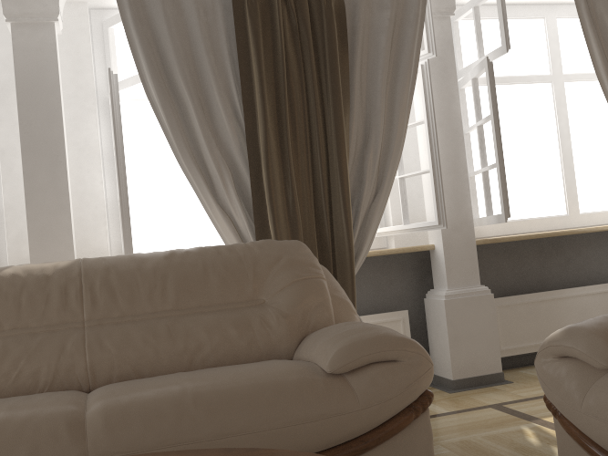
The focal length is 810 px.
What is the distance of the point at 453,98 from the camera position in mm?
4501

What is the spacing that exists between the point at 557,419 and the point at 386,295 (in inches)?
97.8

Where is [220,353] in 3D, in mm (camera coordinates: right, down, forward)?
(-295, 443, 2913)

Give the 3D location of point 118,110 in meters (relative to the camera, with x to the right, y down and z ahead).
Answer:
(-0.88, -0.56, 3.89)

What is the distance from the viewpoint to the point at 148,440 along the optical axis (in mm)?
2328

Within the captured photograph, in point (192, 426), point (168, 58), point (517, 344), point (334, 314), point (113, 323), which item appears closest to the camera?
point (192, 426)

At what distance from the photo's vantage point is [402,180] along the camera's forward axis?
14.9 ft

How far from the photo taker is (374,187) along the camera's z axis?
4011mm

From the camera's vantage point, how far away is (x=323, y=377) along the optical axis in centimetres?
252

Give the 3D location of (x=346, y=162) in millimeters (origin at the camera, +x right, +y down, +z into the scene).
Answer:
(205, -311, 3849)

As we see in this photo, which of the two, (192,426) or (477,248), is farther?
(477,248)

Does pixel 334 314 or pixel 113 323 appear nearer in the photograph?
pixel 113 323

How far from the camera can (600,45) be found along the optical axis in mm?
4306

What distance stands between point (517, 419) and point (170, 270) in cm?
166

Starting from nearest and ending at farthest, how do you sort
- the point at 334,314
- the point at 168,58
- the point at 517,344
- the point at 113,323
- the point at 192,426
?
1. the point at 192,426
2. the point at 113,323
3. the point at 334,314
4. the point at 168,58
5. the point at 517,344

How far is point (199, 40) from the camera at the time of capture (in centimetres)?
382

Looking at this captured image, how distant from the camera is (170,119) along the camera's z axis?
12.4 feet

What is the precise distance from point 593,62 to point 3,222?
3295mm

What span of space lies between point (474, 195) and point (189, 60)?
2.04m

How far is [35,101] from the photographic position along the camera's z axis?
400 centimetres

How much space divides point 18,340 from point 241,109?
1.54m

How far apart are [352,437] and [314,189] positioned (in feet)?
5.37

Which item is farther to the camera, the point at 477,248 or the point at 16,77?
the point at 477,248
